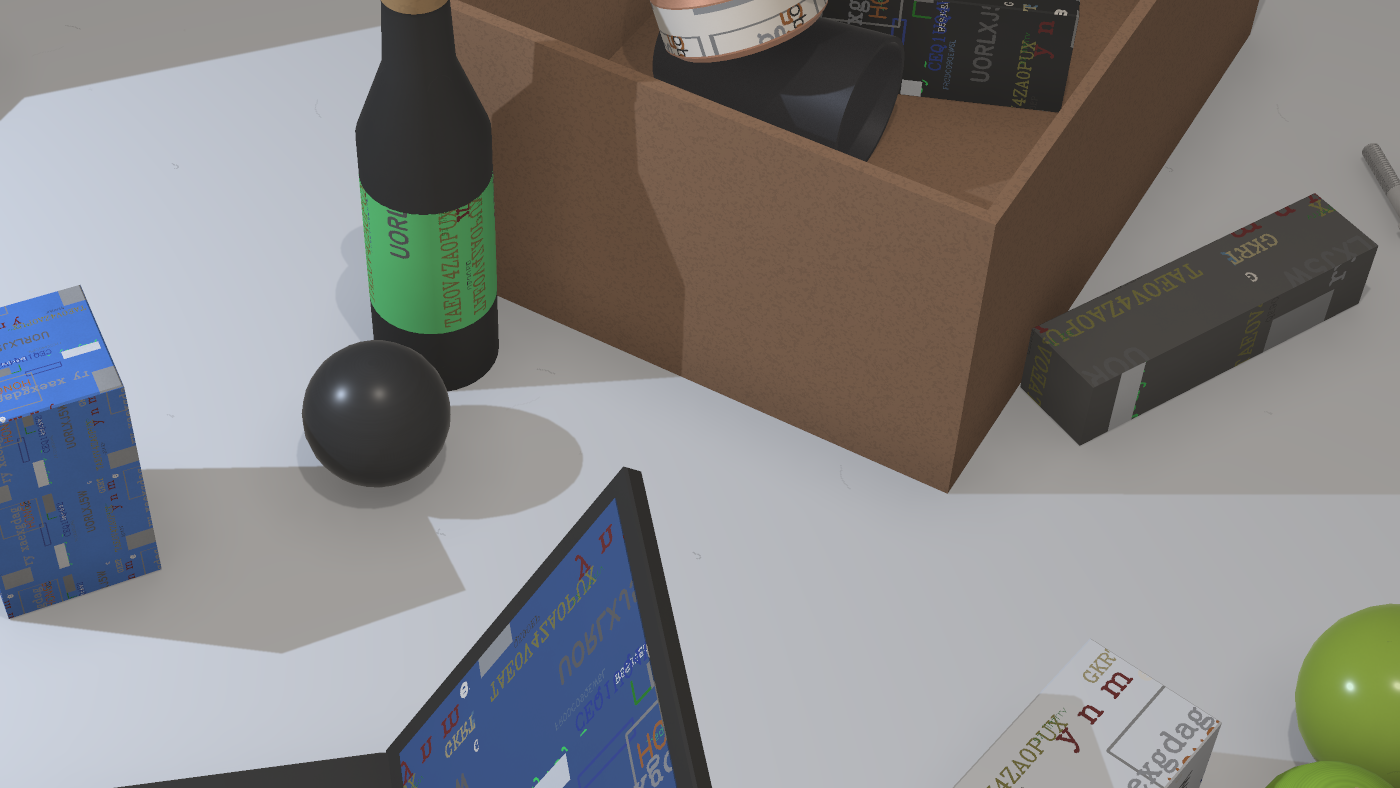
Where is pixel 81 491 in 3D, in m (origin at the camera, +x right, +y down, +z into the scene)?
(-0.259, 0.041, 0.984)

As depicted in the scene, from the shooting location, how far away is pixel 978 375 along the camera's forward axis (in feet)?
3.438

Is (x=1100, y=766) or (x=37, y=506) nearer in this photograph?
(x=1100, y=766)

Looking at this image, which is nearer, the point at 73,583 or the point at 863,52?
the point at 73,583

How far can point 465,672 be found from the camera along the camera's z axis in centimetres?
92.7

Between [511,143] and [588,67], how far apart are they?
0.075 metres

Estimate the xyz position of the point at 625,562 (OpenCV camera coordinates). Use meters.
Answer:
(-0.027, 0.060, 0.844)

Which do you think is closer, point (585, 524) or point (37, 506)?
point (585, 524)

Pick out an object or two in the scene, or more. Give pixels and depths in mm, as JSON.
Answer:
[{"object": "box", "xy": [1196, 317], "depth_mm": 1115}]

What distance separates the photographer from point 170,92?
1.261 m

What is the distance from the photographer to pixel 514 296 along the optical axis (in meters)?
1.159

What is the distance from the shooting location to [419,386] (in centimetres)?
104.2

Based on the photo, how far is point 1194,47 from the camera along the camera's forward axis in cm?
119.8

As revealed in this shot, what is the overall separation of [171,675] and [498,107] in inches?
11.54

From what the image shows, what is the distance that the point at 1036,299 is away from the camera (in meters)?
1.095

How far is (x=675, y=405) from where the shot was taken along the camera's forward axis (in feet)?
3.675

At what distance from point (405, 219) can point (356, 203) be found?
176 millimetres

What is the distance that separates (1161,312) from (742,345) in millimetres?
201
